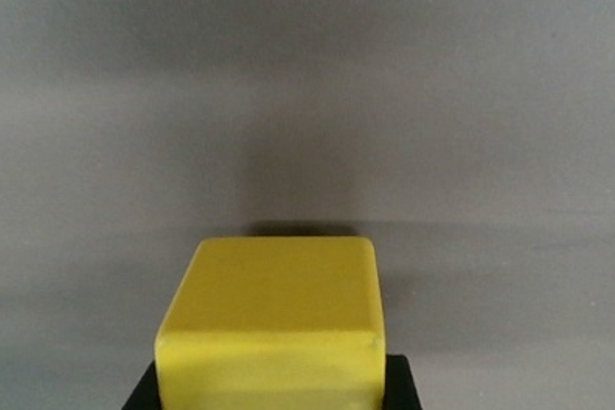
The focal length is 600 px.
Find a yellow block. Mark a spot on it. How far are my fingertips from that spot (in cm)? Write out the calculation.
Where the fingertips would meet: at (278, 385), depth ≈ 16.4 cm
Yellow block: at (271, 350), depth ≈ 13.2 cm
Ahead = object depth − fingertip depth = 13.2 − 16.4 = -3.2 cm
Right of the fingertips ≈ 0.1 cm
Down from the fingertips ≈ -1.9 cm
Distance = √(ahead² + right² + down²) = √((-3.2)² + 0.1² + (-1.9)²) = 3.7 cm
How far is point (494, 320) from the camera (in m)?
0.199
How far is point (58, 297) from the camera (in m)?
0.210
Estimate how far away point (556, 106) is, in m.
0.172
